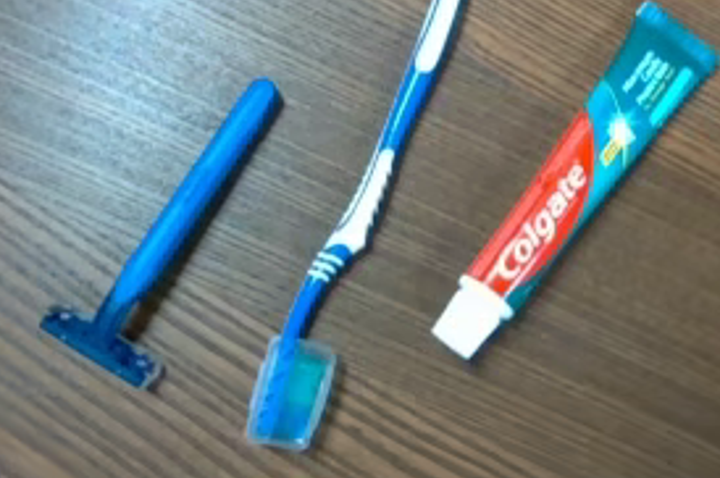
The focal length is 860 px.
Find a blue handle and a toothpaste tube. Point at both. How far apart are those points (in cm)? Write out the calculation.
Blue handle: at (261, 101), depth ~ 29.7 cm
Toothpaste tube: at (663, 66), depth ~ 30.6 cm
Offset across the image ~ 14.3 cm
Depth offset = 30.6 - 29.7 = 0.9 cm
Straight-line distance = sqrt(offset across the image**2 + depth offset**2) = sqrt(14.3**2 + 0.9**2) = 14.3 cm
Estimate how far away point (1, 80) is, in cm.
30.4
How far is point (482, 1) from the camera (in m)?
0.316
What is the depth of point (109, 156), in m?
0.303
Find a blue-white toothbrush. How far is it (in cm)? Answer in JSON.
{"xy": [295, 376], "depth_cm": 28.4}
